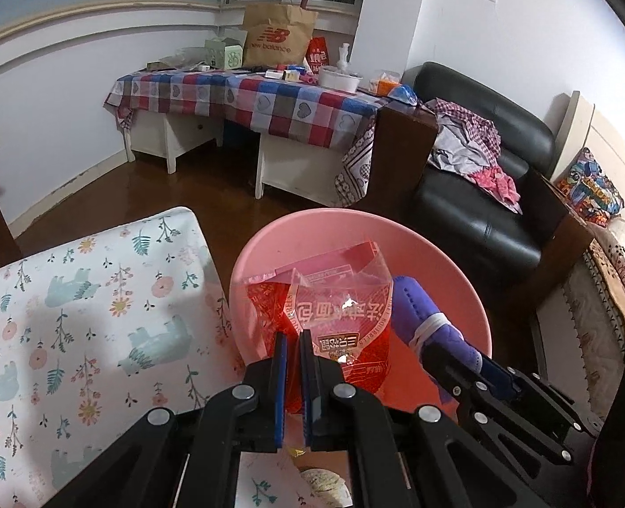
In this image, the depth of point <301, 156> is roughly 991 mm.
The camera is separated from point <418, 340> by 156 mm.
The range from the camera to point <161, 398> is 147 mm.
